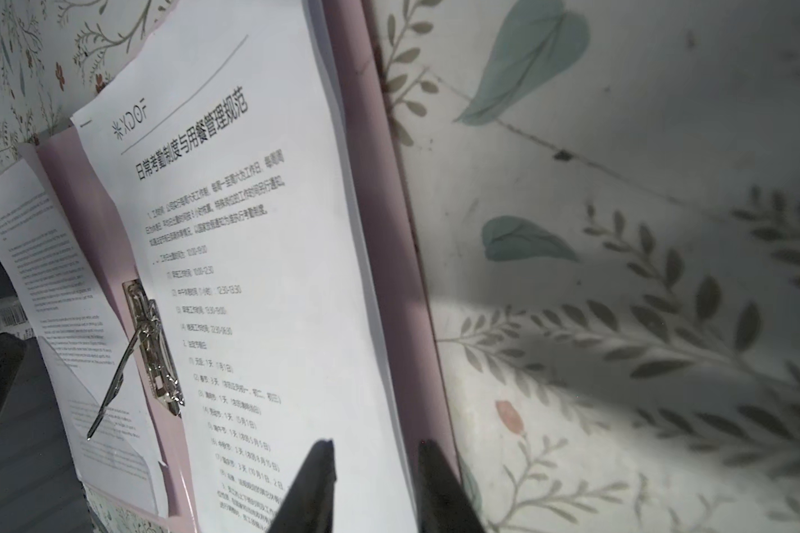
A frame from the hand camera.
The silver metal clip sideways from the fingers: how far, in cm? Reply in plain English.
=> The arm's lateral step to align the jaws with the silver metal clip is 15.4 cm left.
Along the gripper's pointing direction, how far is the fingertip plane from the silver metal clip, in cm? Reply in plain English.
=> The forward distance from the fingertips along the gripper's pointing direction to the silver metal clip is 14.4 cm.
